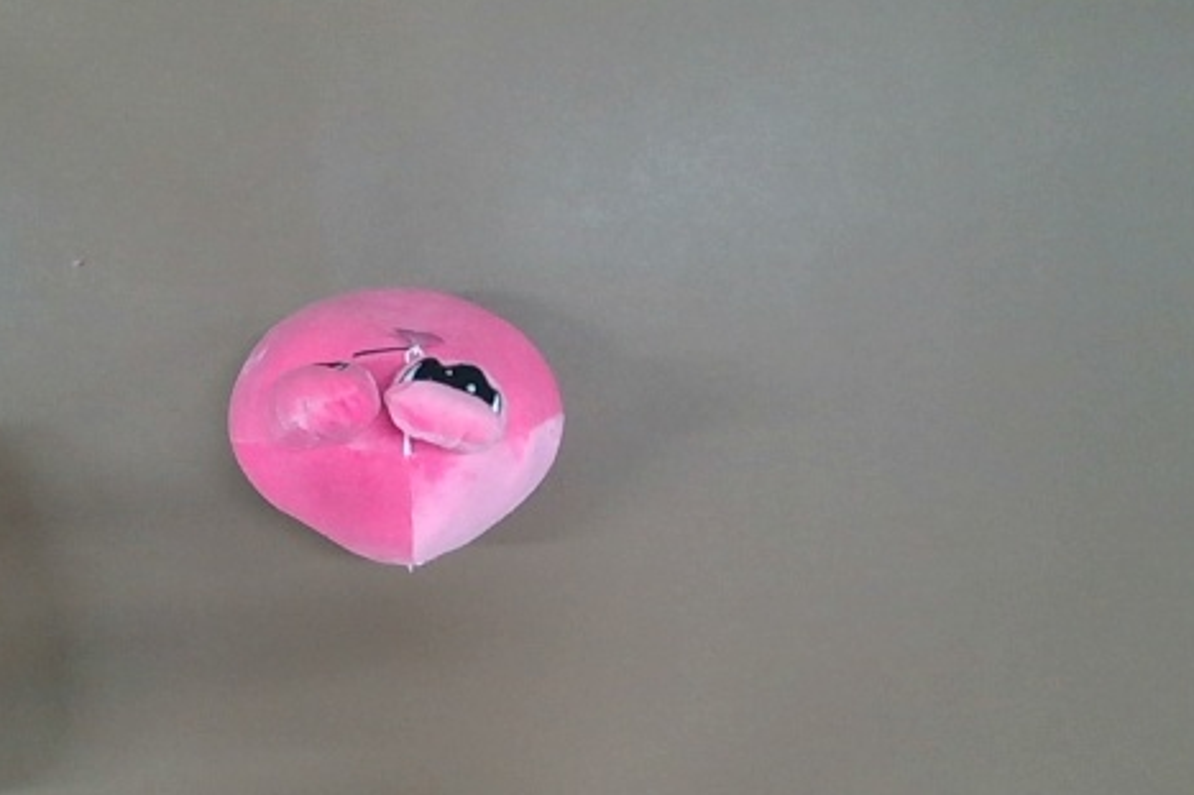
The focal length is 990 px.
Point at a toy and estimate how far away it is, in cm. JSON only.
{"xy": [395, 415], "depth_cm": 46.7}
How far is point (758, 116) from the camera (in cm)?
60.2
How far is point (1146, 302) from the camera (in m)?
0.617
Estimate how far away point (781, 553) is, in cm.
65.0
